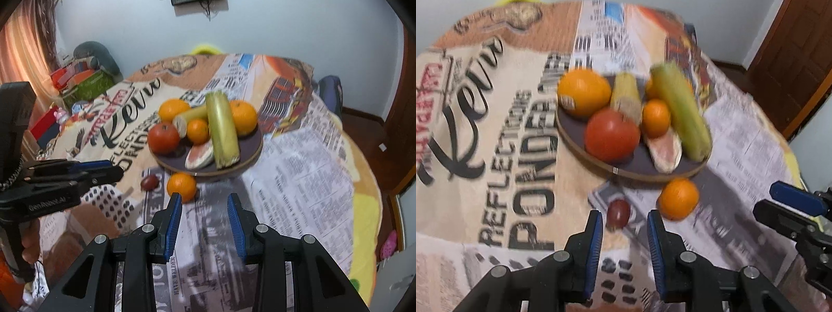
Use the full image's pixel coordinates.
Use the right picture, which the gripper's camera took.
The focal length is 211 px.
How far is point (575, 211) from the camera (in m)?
0.18
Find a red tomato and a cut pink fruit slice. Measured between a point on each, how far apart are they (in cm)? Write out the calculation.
Red tomato: at (612, 135), depth ≈ 17.3 cm
Cut pink fruit slice: at (666, 151), depth ≈ 21.5 cm
Offset in the image plane ≈ 5.3 cm
Depth offset = 21.5 − 17.3 = 4.2 cm
Total distance = √(offset in the image plane² + depth offset²) = √(5.3² + 4.2²) = 6.8 cm
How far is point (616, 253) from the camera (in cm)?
16.5
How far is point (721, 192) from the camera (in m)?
0.23
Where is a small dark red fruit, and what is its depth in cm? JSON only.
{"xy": [618, 213], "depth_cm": 17.7}
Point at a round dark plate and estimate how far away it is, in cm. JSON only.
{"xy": [626, 173], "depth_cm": 18.7}
